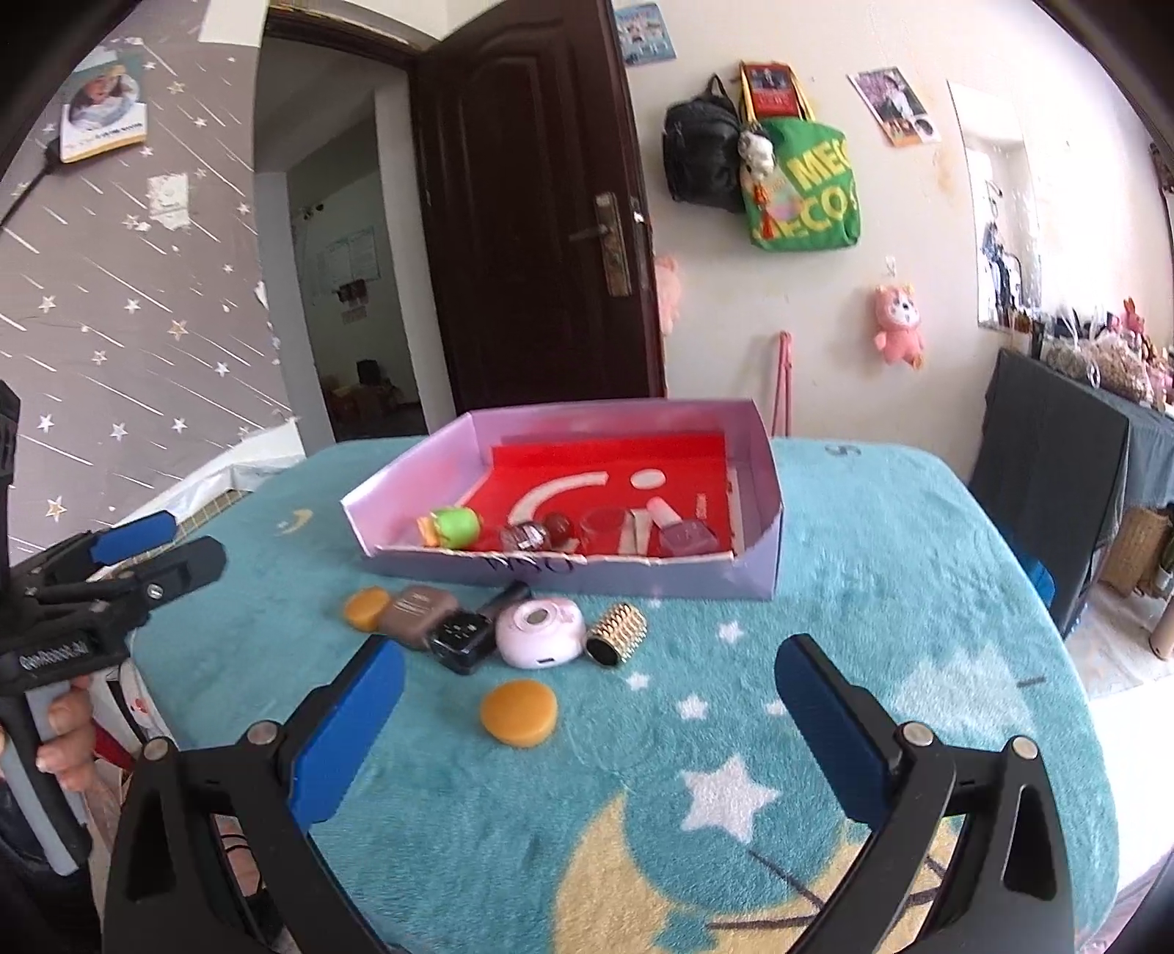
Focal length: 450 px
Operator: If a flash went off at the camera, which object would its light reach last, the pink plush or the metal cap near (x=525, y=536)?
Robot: the pink plush
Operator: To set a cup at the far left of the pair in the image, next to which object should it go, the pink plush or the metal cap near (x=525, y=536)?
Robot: the metal cap
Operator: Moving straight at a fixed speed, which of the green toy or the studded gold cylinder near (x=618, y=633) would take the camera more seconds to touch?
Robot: the green toy
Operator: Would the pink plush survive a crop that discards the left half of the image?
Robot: yes
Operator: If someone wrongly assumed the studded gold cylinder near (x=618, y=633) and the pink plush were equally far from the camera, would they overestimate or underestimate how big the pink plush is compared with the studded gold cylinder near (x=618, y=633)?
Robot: underestimate
